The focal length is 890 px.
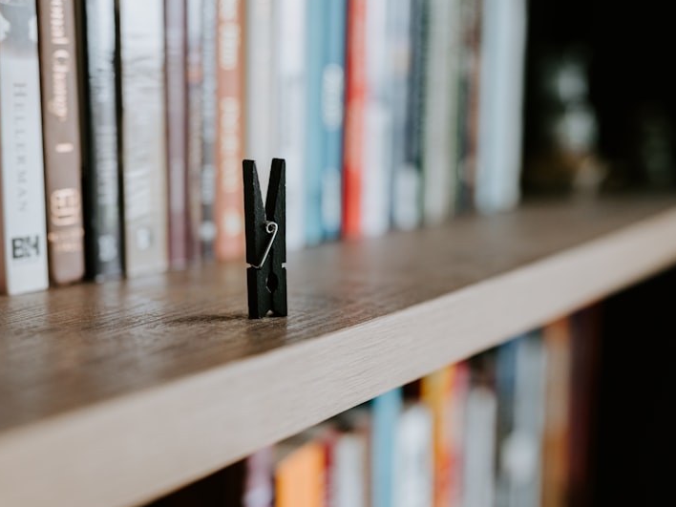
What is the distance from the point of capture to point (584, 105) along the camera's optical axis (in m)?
1.10

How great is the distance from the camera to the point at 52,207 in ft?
1.56

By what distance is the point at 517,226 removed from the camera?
0.75 m

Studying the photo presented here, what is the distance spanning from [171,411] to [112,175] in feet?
0.76

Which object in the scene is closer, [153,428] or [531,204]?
[153,428]

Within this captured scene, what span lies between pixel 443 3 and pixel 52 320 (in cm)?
48

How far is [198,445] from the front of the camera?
1.02 feet

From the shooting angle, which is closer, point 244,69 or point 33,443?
point 33,443

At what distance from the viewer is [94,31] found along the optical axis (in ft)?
1.56

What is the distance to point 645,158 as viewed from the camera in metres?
1.07

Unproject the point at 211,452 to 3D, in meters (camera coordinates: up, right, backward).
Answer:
(-0.07, -0.04, -0.32)

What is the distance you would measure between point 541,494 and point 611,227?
0.36 meters

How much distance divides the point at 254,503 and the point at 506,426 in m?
0.40

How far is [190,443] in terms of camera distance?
0.31 metres

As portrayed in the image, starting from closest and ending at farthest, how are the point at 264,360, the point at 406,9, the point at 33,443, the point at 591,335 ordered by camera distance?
the point at 33,443, the point at 264,360, the point at 406,9, the point at 591,335

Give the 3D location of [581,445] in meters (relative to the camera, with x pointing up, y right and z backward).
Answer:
(-0.23, 0.29, -1.07)

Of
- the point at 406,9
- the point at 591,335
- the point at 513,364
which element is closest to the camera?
the point at 406,9

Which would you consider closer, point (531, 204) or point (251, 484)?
point (251, 484)

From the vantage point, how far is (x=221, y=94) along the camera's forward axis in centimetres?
56

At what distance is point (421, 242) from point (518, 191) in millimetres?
355

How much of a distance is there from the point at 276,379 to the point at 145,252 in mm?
206

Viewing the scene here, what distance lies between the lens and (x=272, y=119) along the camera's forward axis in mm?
603

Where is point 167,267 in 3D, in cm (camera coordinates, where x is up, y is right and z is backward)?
(-1, -10, -54)
